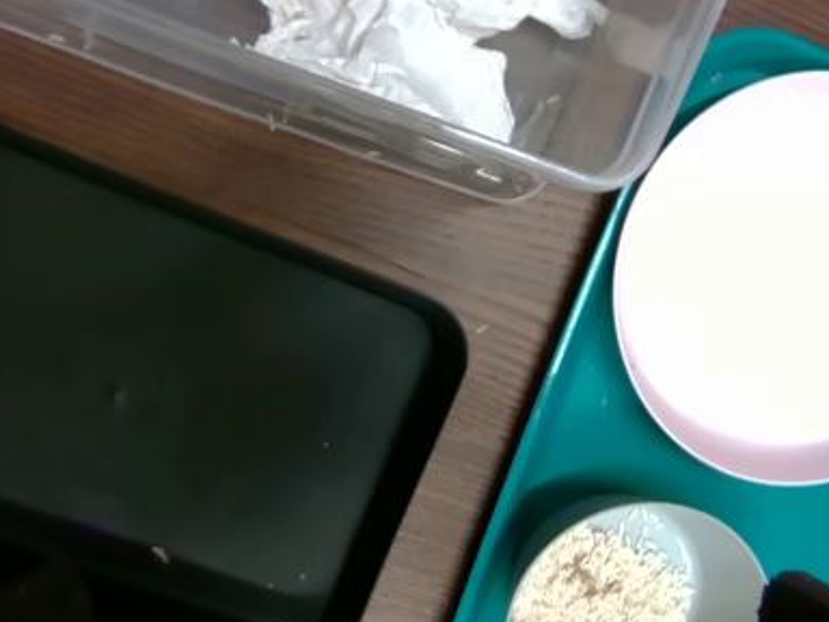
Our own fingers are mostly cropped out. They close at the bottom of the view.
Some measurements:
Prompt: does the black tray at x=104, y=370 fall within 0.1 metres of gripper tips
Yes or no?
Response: no

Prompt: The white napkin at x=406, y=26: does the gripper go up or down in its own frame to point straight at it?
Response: Up.

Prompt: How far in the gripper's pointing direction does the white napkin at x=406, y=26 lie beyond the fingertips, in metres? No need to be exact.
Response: About 0.22 metres.

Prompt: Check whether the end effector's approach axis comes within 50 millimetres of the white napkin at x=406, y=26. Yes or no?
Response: no

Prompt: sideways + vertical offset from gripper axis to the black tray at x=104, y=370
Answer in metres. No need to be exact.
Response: Left: 0.14 metres, then down: 0.07 metres.

